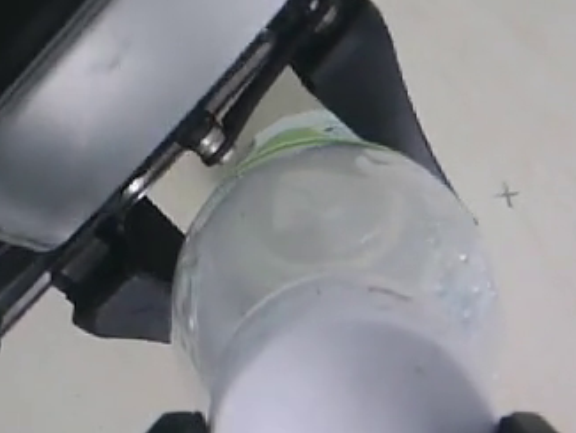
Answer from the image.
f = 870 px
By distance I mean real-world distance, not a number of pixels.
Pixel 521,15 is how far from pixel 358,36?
16.1 centimeters.

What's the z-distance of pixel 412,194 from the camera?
16.6 centimeters.

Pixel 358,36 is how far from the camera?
20.5 centimeters.

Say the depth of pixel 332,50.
20.5 centimeters.

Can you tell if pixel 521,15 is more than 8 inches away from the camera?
Yes.

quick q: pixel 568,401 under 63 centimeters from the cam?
Yes.

